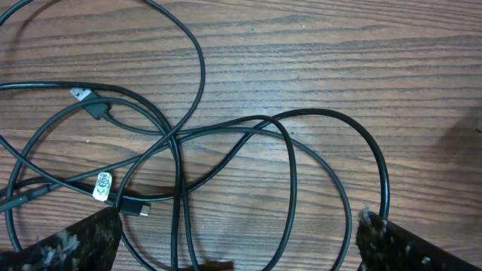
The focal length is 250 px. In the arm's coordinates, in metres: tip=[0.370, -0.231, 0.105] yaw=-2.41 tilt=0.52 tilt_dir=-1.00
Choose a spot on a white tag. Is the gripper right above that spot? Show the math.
White tag: pixel (104, 177)
Where the gripper would land: (227, 183)
Gap right in the picture ≈ -0.097 m
Gap up in the picture ≈ 0.006 m
Picture right, in the arm's axes = (cos(yaw), sin(yaw)) = (cos(-2.41), sin(-2.41)) = (-0.744, -0.668)
Picture up, in the arm's axes = (-sin(yaw), cos(yaw)) = (0.668, -0.744)
Move = gap right × picture right + gap up × picture up = -0.097 × (-0.744, -0.668) + 0.006 × (0.668, -0.744) = (0.076, 0.060) m
Goal = tip + move = (0.370, -0.231) + (0.076, 0.060) = (0.446, -0.171) m
Distance to move = √(0.076² + 0.060²) = 0.097 m
Lined up (within 0.02 m)? 0.097 ≥ 0.02, so no
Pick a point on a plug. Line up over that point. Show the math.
Plug: pixel (98, 110)
Where the gripper would land: (227, 183)
Gap right in the picture ≈ -0.104 m
Gap up in the picture ≈ 0.058 m
Picture right, in the arm's axes = (cos(yaw), sin(yaw)) = (cos(-2.41), sin(-2.41)) = (-0.744, -0.668)
Picture up, in the arm's axes = (-sin(yaw), cos(yaw)) = (0.668, -0.744)
Move = gap right × picture right + gap up × picture up = -0.104 × (-0.744, -0.668) + 0.058 × (0.668, -0.744) = (0.116, 0.026) m
Goal = tip + move = (0.370, -0.231) + (0.116, 0.026) = (0.486, -0.205) m
Distance to move = √(0.116² + 0.026²) = 0.119 m
Lined up before moving (within 0.02 m)? 0.119 ≥ 0.02, so no
